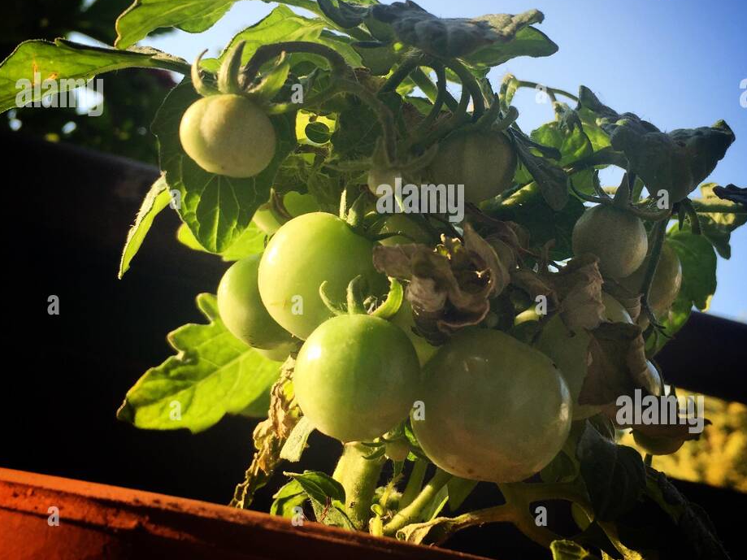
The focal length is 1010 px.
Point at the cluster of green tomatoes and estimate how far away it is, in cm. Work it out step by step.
Pixel: (384, 344)
Opposite edges: (184, 149), (653, 441)
Apparent size = sqrt((653 - 184)**2 + (441 - 149)**2) = 552 px
Real size ~ 12.1 cm
Depth = focal length * real size / apparent size = 1010 * 12.1 / 552 = 22.1 cm
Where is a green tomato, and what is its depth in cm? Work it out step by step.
Pixel: (491, 409)
Opposite edges: (426, 366), (558, 449)
Apparent size = sqrt((558 - 426)**2 + (449 - 366)**2) = 156 px
Real size ~ 3.3 cm
Depth = focal length * real size / apparent size = 1010 * 3.3 / 156 = 21.4 cm
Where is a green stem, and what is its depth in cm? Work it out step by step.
Pixel: (358, 481)
Opposite edges: (355, 442), (362, 529)
Apparent size = sqrt((362 - 355)**2 + (529 - 442)**2) = 87 px
Real size ~ 2.3 cm
Depth = focal length * real size / apparent size = 1010 * 2.3 / 87 = 26.7 cm
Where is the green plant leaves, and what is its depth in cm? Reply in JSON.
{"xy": [51, 75], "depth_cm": 24.9}
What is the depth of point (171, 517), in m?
0.197
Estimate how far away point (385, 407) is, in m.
0.214
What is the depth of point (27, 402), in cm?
45.8
